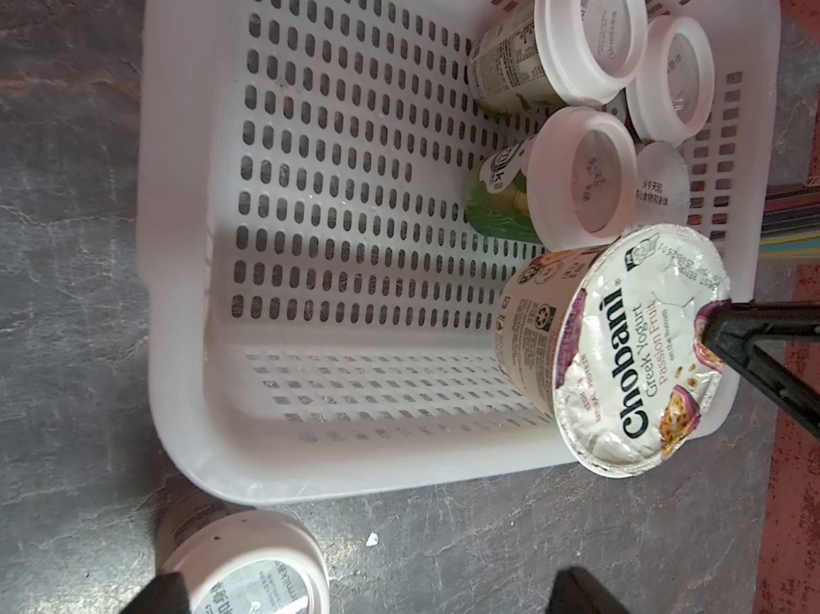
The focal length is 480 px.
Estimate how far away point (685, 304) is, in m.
0.191
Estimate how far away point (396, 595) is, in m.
0.313
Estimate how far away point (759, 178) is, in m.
0.299
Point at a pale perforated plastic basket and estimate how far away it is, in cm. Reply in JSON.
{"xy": [325, 280], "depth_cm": 26.5}
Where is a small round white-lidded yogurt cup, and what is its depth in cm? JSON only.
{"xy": [604, 313], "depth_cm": 17.8}
